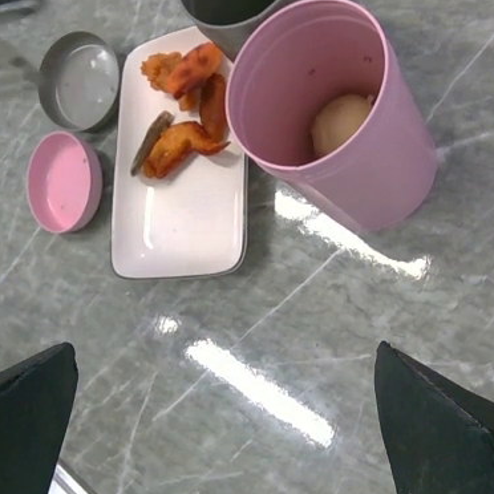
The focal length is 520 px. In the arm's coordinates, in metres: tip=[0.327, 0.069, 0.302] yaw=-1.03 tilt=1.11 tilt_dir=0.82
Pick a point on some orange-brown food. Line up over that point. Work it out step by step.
Orange-brown food: pixel (185, 138)
Where the gripper would land: (421, 369)
Error right in the picture ≈ -0.201 m
Error up in the picture ≈ 0.221 m
Picture right, in the arm's axes = (cos(yaw), sin(yaw)) = (cos(-1.03), sin(-1.03)) = (0.515, -0.857)
Picture up, in the arm's axes = (-sin(yaw), cos(yaw)) = (0.857, 0.515)
Move = error right × picture right + error up × picture up = -0.201 × (0.515, -0.857) + 0.221 × (0.857, 0.515) = (0.086, 0.286) m
Goal = tip + move = (0.327, 0.069) + (0.086, 0.286) = (0.413, 0.355) m
Length of the move = √(0.086² + 0.286²) = 0.299 m
Already lined up (within 0.02 m)? 0.299 ≥ 0.02, so no
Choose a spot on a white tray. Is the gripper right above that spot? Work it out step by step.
White tray: pixel (179, 225)
Where the gripper would land: (421, 369)
Error right in the picture ≈ -0.221 m
Error up in the picture ≈ 0.143 m
Picture right, in the arm's axes = (cos(yaw), sin(yaw)) = (cos(-1.03), sin(-1.03)) = (0.515, -0.857)
Picture up, in the arm's axes = (-sin(yaw), cos(yaw)) = (0.857, 0.515)
Move = error right × picture right + error up × picture up = -0.221 × (0.515, -0.857) + 0.143 × (0.857, 0.515) = (0.009, 0.263) m
Goal = tip + move = (0.327, 0.069) + (0.009, 0.263) = (0.336, 0.332) m
Length of the move = √(0.009² + 0.263²) = 0.263 m
Lined up (within 0.02 m)? 0.263 ≥ 0.02, so no
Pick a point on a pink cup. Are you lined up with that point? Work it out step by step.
Pink cup: pixel (324, 49)
Where the gripper would land: (421, 369)
Error right in the picture ≈ -0.032 m
Error up in the picture ≈ 0.216 m
Picture right, in the arm's axes = (cos(yaw), sin(yaw)) = (cos(-1.03), sin(-1.03)) = (0.515, -0.857)
Picture up, in the arm's axes = (-sin(yaw), cos(yaw)) = (0.857, 0.515)
Move = error right × picture right + error up × picture up = -0.032 × (0.515, -0.857) + 0.216 × (0.857, 0.515) = (0.169, 0.139) m
Goal = tip + move = (0.327, 0.069) + (0.169, 0.139) = (0.496, 0.208) m
Length of the move = √(0.169² + 0.139²) = 0.219 m
Lined up (within 0.02 m)? 0.219 ≥ 0.02, so no
